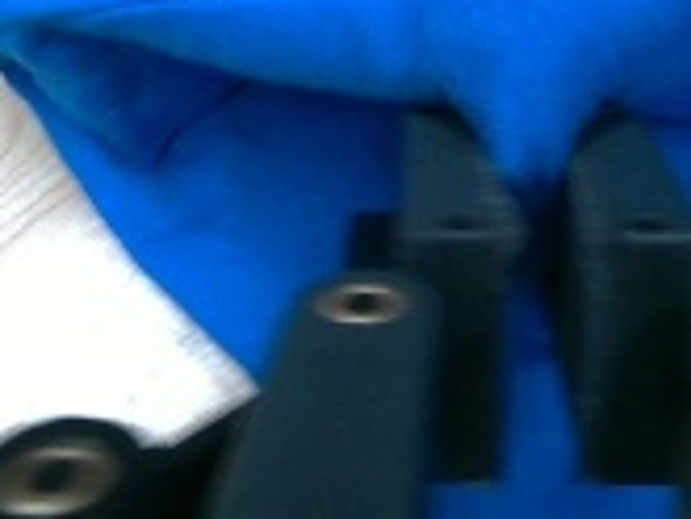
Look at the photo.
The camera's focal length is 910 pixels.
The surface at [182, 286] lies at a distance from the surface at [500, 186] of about two inches.
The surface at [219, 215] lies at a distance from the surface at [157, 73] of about one inch.
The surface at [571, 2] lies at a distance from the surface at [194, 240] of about two inches.
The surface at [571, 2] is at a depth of four inches.
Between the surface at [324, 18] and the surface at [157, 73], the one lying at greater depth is the surface at [157, 73].
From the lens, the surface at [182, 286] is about five inches away.
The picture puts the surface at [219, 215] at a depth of five inches.
